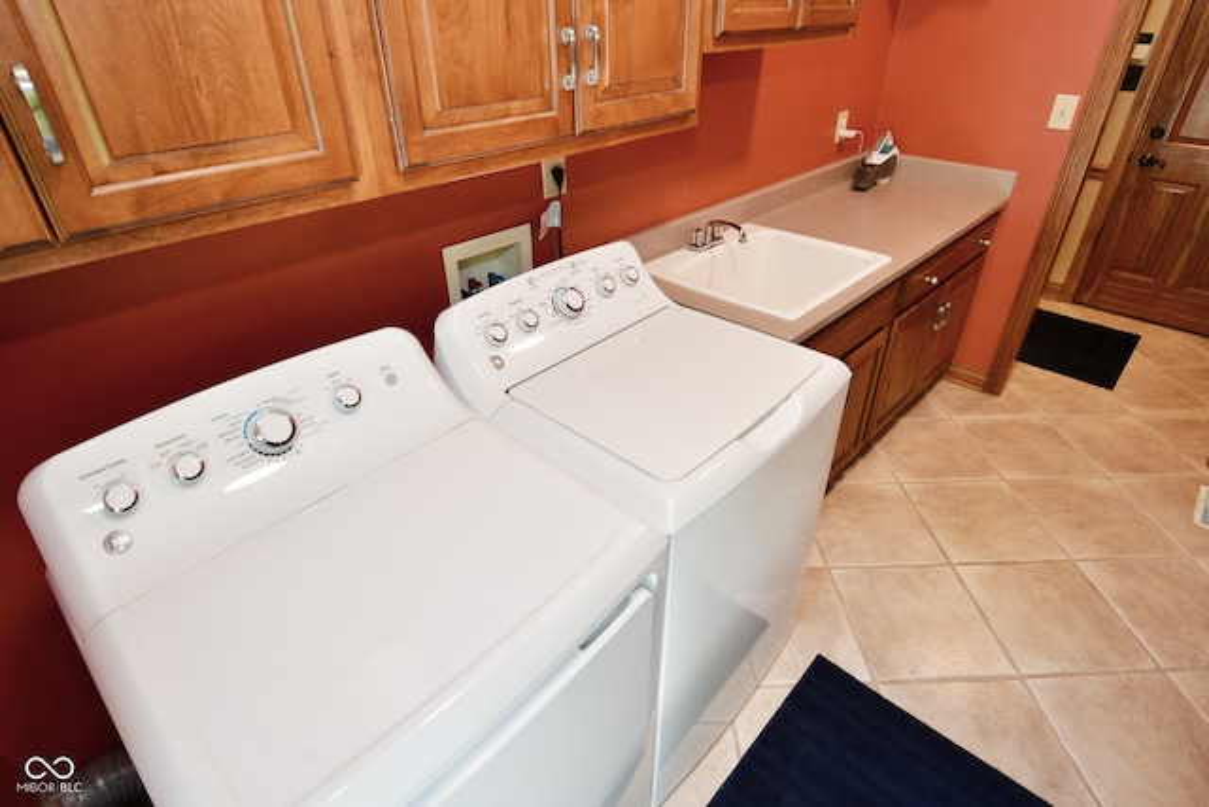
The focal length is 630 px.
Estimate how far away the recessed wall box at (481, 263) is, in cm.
153.6
